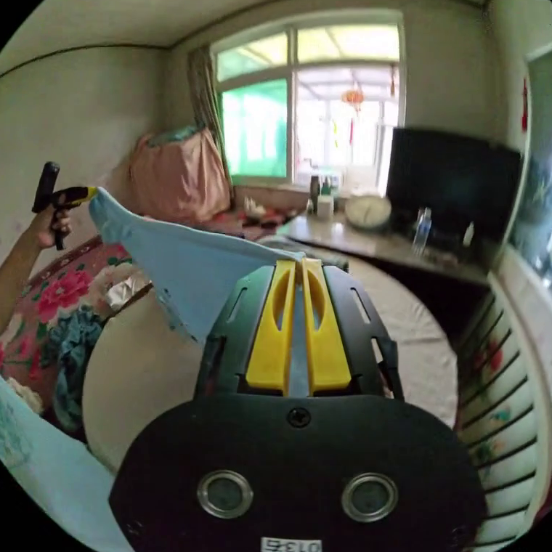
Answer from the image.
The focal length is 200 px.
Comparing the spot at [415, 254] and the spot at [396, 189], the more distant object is the spot at [396, 189].
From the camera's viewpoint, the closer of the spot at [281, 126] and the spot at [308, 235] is the spot at [308, 235].
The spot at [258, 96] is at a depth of 1.5 meters.
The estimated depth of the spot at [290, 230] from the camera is 1.3 meters.
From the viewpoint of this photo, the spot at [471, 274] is 0.8 meters away.
